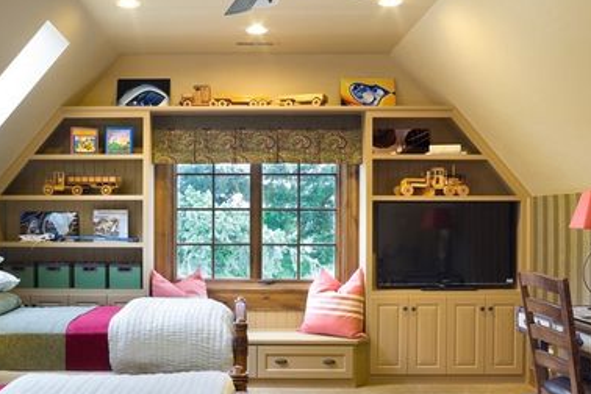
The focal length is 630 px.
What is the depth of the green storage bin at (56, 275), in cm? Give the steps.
Edge pixels: (36, 275), (71, 275)
True size ≈ 28.7 cm
Apparent size = 71 - 36 = 35 px
Depth = focal length × true size / apparent size = 630 × 28.7 / 35 = 516.6 cm
